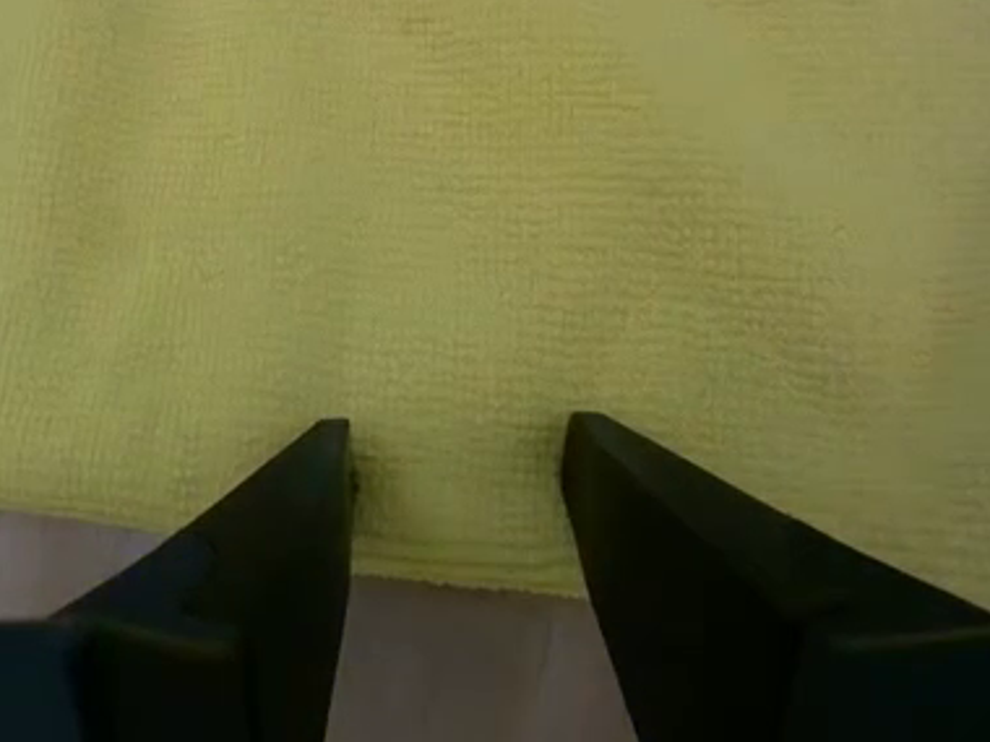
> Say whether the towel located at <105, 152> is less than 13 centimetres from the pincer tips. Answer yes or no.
yes
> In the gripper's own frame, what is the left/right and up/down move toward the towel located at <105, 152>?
left: 5.1 centimetres and up: 3.4 centimetres
